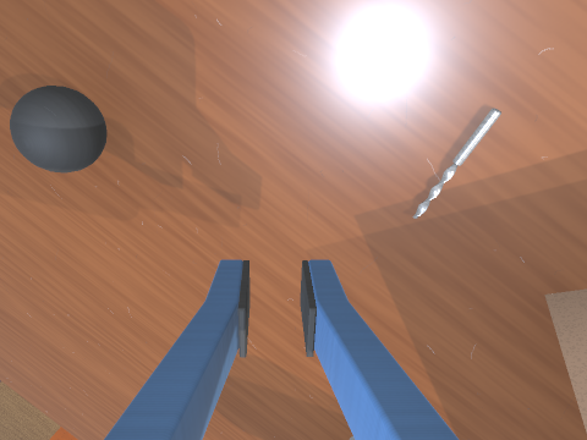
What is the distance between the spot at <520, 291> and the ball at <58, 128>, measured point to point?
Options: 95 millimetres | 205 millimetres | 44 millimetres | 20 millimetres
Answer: 205 millimetres
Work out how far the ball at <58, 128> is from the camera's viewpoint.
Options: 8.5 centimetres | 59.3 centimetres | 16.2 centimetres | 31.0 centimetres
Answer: 16.2 centimetres
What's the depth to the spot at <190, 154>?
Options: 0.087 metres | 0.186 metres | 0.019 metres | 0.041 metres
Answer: 0.186 metres
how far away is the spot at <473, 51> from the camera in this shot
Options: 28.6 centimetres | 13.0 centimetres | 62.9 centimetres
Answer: 13.0 centimetres
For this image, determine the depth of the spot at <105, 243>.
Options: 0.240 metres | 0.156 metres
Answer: 0.240 metres
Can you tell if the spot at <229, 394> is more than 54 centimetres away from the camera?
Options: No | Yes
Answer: No
